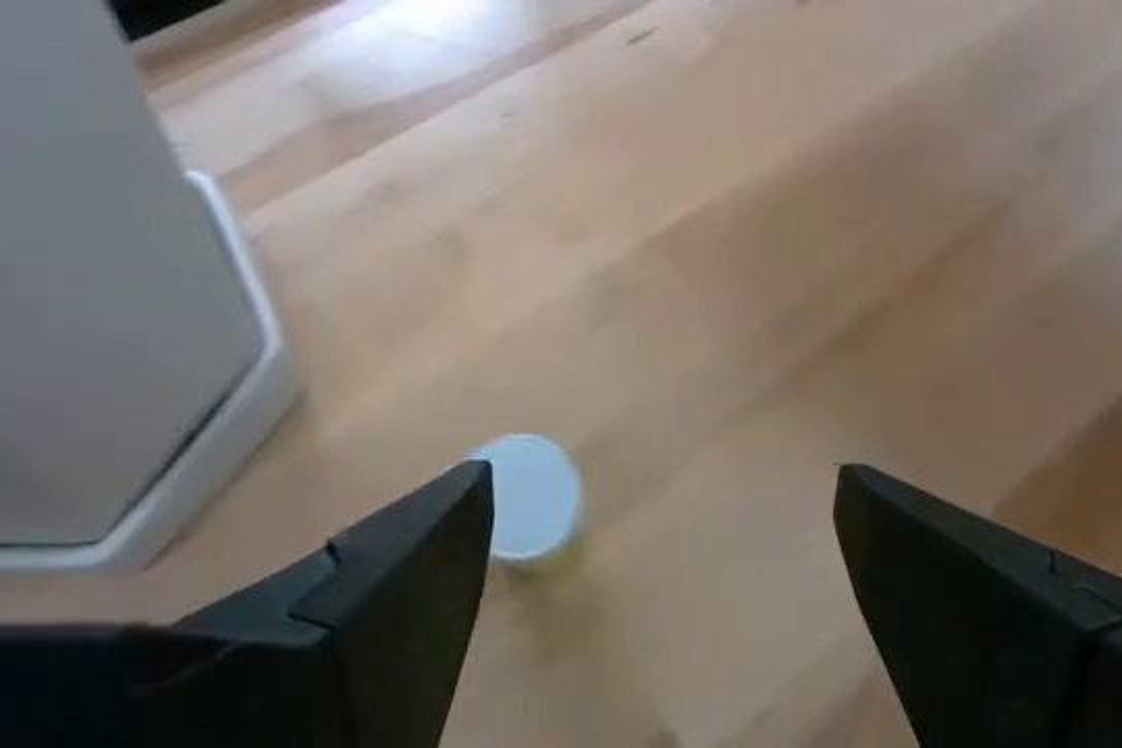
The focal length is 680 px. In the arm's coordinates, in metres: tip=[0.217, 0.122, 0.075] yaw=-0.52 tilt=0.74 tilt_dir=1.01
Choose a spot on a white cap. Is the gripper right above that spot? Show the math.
White cap: pixel (551, 510)
Spot straight below the gripper: (641, 566)
Gap right in the image ≈ -0.023 m
Gap up in the image ≈ 0.004 m
Image right, in the arm's axes = (cos(yaw), sin(yaw)) = (cos(-0.52), sin(-0.52)) = (0.868, -0.497)
Image up, in the arm's axes = (-sin(yaw), cos(yaw)) = (0.497, 0.868)
Move = gap right × image right + gap up × image up = -0.023 × (0.868, -0.497) + 0.004 × (0.497, 0.868) = (-0.018, 0.015) m
New position = tip + move = (0.217, 0.122) + (-0.018, 0.015) = (0.199, 0.137) m
Length of the move = √((-0.018)² + 0.015²) = 0.023 m
Lined up (within 0.02 m)? 0.023 ≥ 0.02, so no
